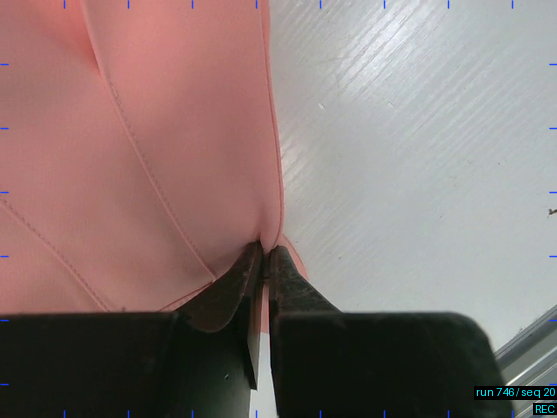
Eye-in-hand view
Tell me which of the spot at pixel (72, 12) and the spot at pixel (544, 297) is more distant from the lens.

The spot at pixel (544, 297).

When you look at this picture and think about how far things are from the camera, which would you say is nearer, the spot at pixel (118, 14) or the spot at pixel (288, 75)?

The spot at pixel (118, 14).

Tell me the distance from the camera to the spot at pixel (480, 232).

7.2 inches.

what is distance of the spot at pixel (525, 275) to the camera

8.0 inches.

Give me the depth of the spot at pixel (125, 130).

4.8 inches.

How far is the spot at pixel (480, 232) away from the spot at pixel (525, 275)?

2.1 inches.

